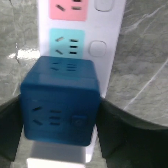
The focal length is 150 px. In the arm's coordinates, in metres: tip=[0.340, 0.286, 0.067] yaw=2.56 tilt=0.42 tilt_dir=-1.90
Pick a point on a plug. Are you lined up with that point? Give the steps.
Plug: at (60, 101)
Where the gripper would land: (59, 96)
Gap right in the image ≈ 0.007 m
Gap up in the image ≈ 0.021 m, after correcting for the viewing angle (in raw pixels, the point is below the landing spot)
Image right, in the arm's axes = (cos(yaw), sin(yaw)) = (cos(2.56), sin(2.56)) = (-0.836, 0.549)
Image up, in the arm's axes = (-sin(yaw), cos(yaw)) = (-0.549, -0.836)
Move = gap right · image right + gap up · image up = 0.007 · (-0.836, 0.549) + 0.021 · (-0.549, -0.836) = (-0.017, -0.014) m
New position = tip + move = (0.340, 0.286) + (-0.017, -0.014) = (0.323, 0.272) m
Distance to move = √((-0.017)² + (-0.014)²) = 0.022 m
Lined up (within 0.02 m)? 0.022 ≥ 0.02, so no
